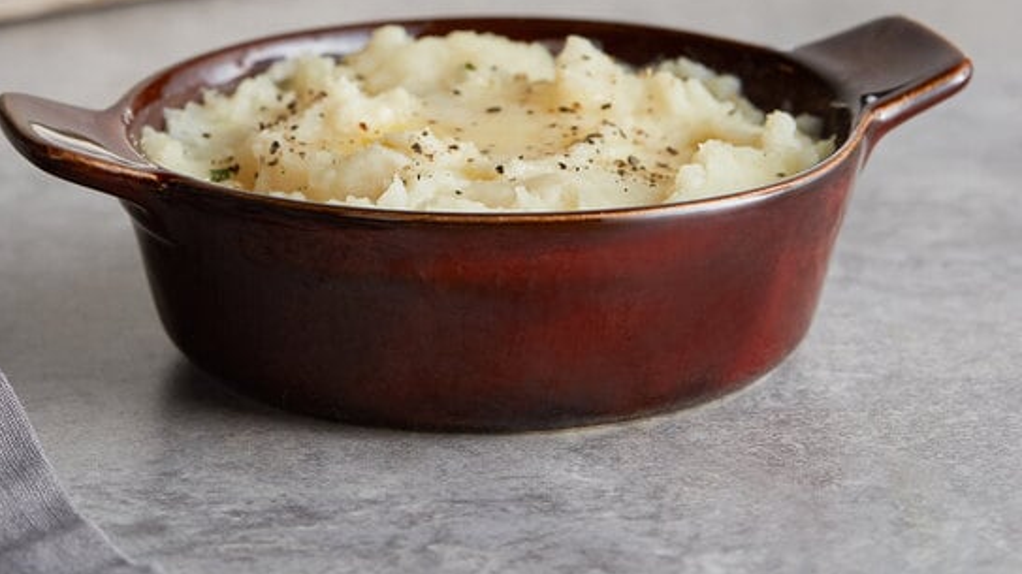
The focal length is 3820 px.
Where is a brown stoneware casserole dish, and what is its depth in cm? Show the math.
Location: (509, 266)
Opposite edges: (147, 273), (968, 78)
Apparent size = sqrt((968 - 147)**2 + (273 - 78)**2) = 844 px
Physical size ~ 12.9 cm
Depth = focal length * physical size / apparent size = 3820 * 12.9 / 844 = 58.4 cm
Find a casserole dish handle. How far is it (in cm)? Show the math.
Location: (889, 70)
Opposite edges: (795, 55), (970, 78)
Apparent size = sqrt((970 - 795)**2 + (78 - 55)**2) = 177 px
Physical size ~ 2.9 cm
Depth = focal length * physical size / apparent size = 3820 * 2.9 / 177 = 62.6 cm
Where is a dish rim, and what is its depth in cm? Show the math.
Location: (475, 219)
Opposite edges: (108, 111), (859, 145)
Apparent size = sqrt((859 - 108)**2 + (145 - 111)**2) = 752 px
Physical size ~ 11.4 cm
Depth = focal length * physical size / apparent size = 3820 * 11.4 / 752 = 57.9 cm
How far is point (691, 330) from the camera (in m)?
0.587
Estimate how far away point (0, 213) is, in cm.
70.7
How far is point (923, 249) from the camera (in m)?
0.686
